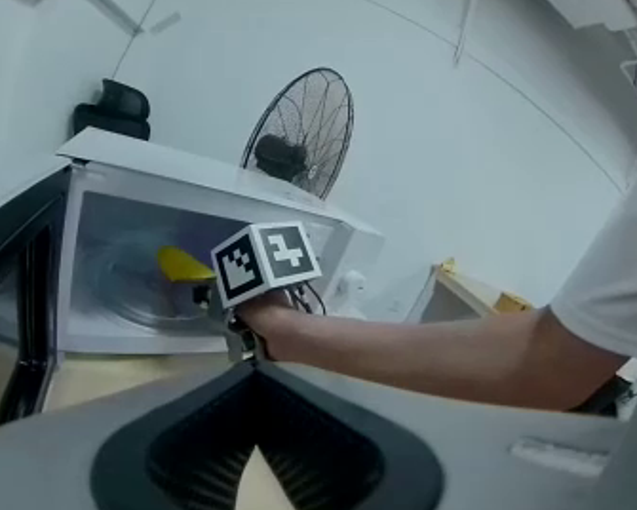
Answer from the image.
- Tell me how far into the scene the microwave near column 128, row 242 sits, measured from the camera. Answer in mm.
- 478 millimeters
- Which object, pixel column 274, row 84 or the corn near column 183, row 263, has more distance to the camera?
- Pixel column 274, row 84
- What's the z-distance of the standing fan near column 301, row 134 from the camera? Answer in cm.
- 110 centimeters
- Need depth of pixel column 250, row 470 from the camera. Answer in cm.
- 28 centimeters
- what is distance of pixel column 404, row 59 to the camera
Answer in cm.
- 152 centimeters
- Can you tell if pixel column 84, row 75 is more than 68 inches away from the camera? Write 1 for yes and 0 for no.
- 0
